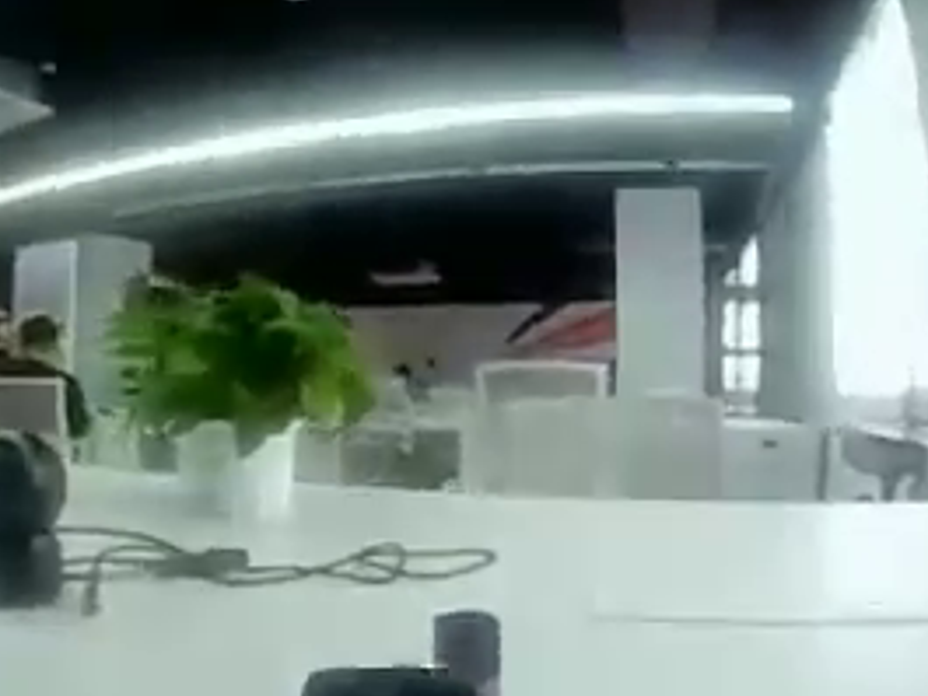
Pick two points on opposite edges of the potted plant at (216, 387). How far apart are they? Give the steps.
True size: about 23.3 cm
Edges: (173, 440), (292, 297)
Size in pixels = sqrt((292 - 173)^2 + (440 - 297)^2) = 186 px
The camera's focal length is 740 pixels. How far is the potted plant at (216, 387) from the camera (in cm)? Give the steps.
Distance from the camera = focal length * true size / size in pixels = 740 * 23.3 / 186 = 92.7 cm
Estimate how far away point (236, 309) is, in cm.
89.4
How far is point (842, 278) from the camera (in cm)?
340.7
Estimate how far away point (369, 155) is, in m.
4.494
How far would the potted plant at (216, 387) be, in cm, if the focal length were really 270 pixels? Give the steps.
Distance from the camera = focal length * true size / size in pixels = 270 * 23.3 / 186 = 33.8 cm
